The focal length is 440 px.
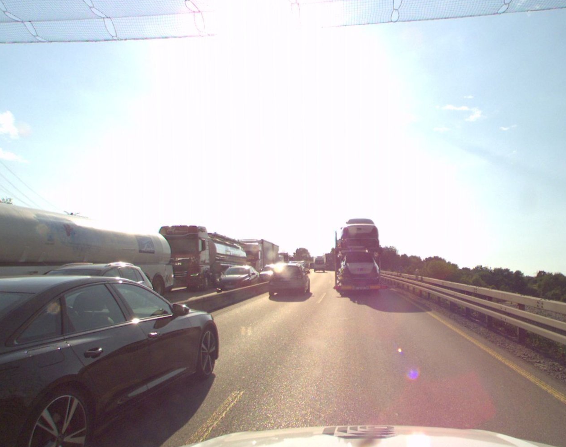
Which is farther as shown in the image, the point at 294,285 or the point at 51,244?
the point at 294,285

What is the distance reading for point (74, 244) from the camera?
48.3 feet

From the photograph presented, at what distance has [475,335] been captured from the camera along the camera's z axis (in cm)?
842

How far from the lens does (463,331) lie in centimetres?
886

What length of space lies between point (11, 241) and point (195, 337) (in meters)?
8.77

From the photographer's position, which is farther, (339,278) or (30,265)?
(339,278)

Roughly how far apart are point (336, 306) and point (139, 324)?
38.0 ft

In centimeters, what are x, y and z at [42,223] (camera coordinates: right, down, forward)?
(-663, 8, 1367)

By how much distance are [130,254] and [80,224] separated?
9.42 feet

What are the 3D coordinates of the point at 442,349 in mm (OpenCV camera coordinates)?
(2815, 2183, 7182)

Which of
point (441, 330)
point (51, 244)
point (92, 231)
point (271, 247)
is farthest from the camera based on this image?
point (271, 247)

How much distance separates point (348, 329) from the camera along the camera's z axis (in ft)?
33.3

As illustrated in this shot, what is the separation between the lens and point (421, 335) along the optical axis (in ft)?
28.7

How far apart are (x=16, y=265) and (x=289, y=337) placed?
786 centimetres

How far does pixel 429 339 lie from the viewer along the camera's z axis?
8.15 m

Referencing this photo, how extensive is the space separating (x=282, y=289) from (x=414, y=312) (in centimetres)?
810

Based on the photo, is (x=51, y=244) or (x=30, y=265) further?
(x=51, y=244)

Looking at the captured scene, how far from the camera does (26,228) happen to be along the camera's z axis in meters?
13.0

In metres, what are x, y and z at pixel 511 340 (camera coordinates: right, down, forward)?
(4.44, 2.23, 7.75)

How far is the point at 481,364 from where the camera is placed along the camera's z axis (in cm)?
592

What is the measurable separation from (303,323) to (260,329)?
4.50ft

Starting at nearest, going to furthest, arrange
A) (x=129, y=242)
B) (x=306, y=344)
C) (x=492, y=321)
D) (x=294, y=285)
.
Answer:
(x=306, y=344), (x=492, y=321), (x=129, y=242), (x=294, y=285)

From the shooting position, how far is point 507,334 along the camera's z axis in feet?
28.4
